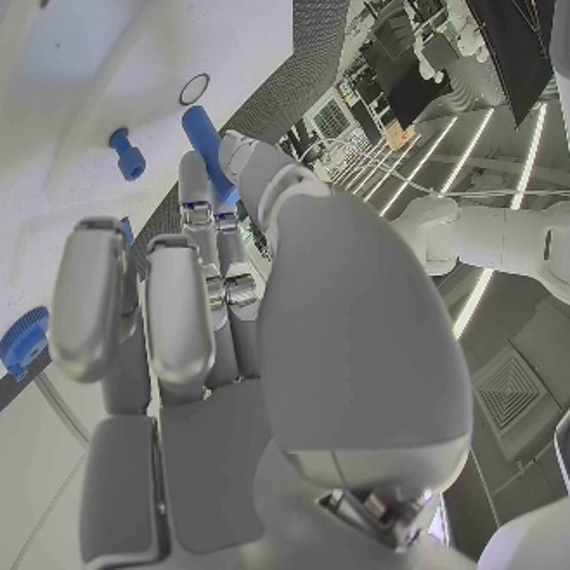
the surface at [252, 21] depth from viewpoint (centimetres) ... 10
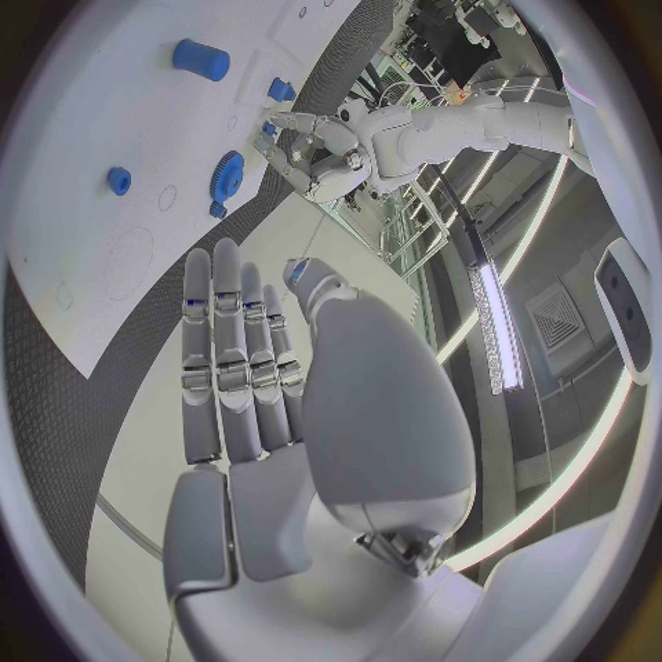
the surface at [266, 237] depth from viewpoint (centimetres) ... 105
